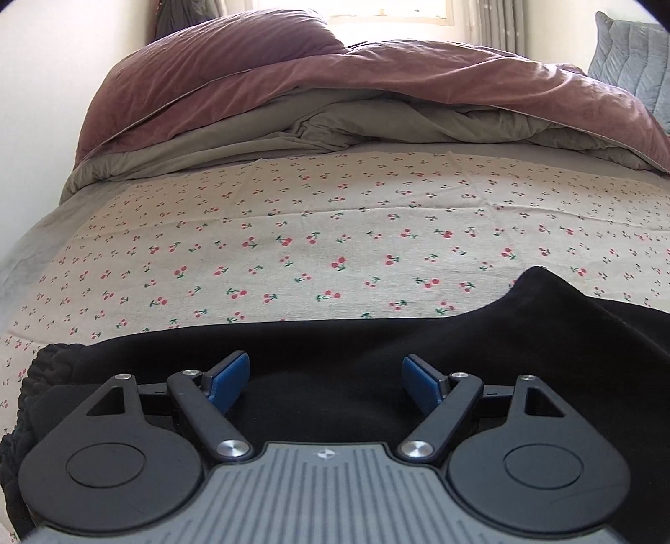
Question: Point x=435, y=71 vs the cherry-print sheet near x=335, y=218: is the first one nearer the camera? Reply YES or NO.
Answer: NO

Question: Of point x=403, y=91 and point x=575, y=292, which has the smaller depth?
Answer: point x=575, y=292

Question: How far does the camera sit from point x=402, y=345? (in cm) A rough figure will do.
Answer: 15

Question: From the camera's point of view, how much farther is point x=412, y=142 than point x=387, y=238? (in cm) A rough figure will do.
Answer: 20

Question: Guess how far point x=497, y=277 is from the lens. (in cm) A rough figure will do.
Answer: 23

